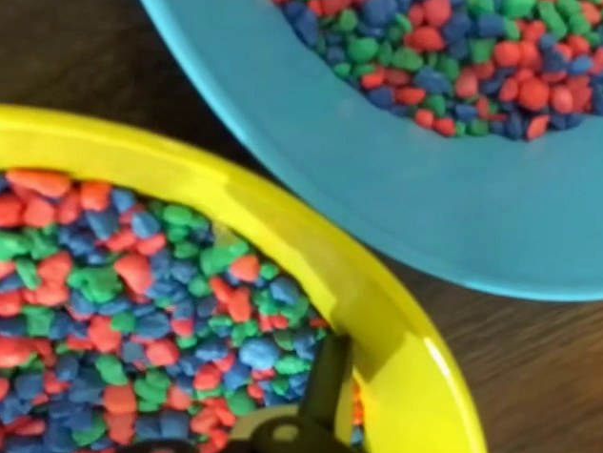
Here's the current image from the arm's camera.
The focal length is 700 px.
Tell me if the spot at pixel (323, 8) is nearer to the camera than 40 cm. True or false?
True
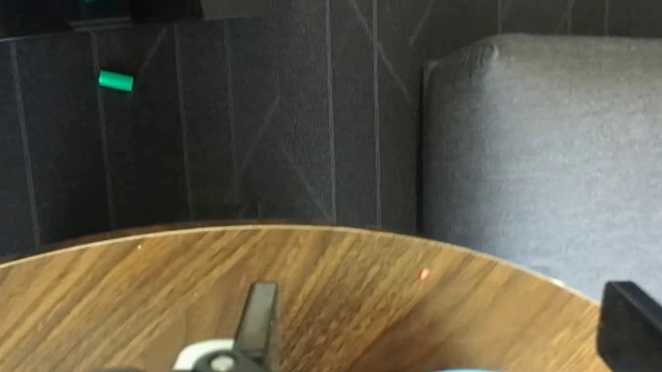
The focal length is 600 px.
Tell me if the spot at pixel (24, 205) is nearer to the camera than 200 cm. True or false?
True
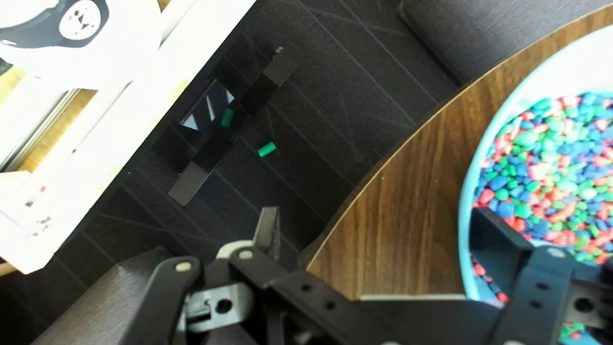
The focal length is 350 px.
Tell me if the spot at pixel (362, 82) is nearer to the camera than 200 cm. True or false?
True
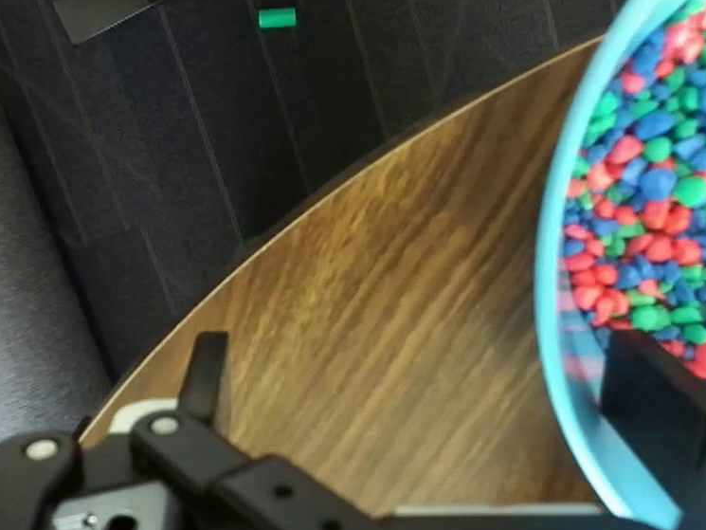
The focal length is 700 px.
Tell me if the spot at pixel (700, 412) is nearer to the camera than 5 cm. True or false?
False
